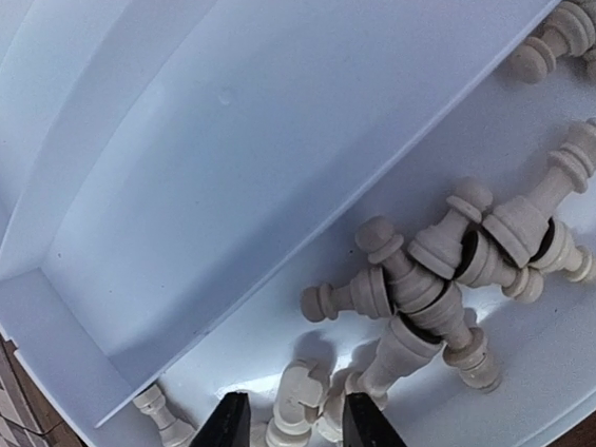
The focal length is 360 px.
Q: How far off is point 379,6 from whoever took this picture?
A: About 93 mm.
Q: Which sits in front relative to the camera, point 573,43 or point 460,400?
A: Point 573,43, by the look of it.
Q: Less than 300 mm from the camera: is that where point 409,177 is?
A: yes
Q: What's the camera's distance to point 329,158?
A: Roughly 106 mm.
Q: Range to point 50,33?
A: Its depth is about 124 mm.
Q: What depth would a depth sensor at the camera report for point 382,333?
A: That's 111 mm.
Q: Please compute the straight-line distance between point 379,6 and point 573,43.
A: Looks like 60 mm.
